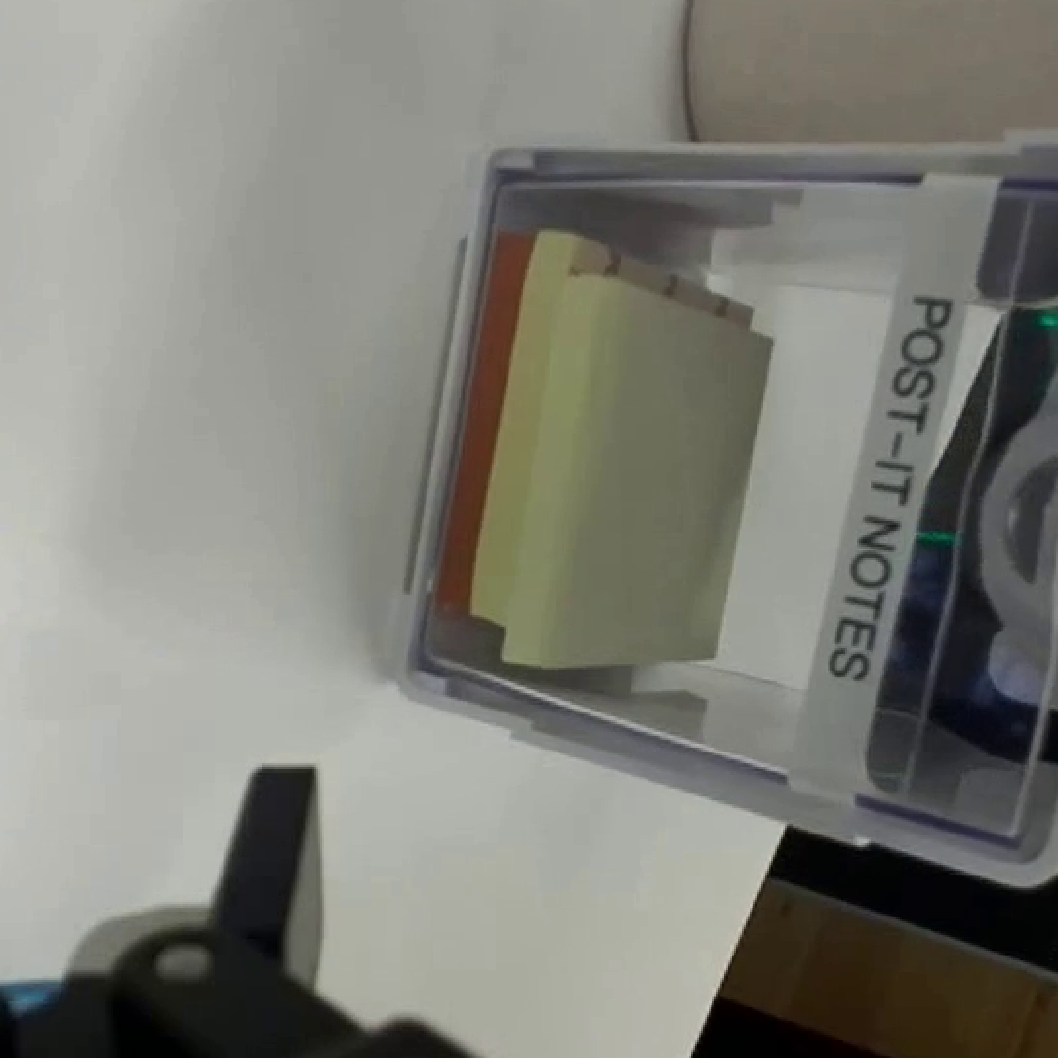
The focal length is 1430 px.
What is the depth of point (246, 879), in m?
0.131
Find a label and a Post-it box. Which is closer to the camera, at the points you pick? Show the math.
Label: pixel (957, 198), depth ≈ 22.9 cm
Post-it box: pixel (758, 594), depth ≈ 42.6 cm
Compare the depths: 22.9 < 42.6
Answer: label
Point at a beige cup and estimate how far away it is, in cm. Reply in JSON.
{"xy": [889, 22], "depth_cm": 31.0}
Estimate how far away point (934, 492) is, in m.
0.234
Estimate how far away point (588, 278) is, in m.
0.274
